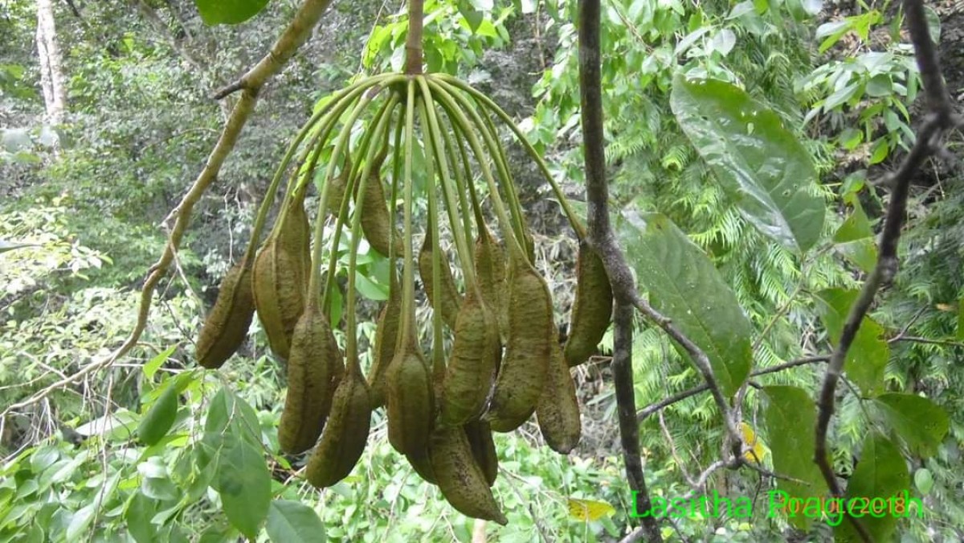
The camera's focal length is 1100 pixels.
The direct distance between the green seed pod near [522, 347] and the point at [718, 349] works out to 0.072 m.
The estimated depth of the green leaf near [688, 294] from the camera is 0.381 m.
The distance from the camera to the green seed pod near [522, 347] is 0.358 m.
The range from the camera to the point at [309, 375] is 0.367 m.
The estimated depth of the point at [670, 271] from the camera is 0.384 m.
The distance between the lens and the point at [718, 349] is 0.380 m.
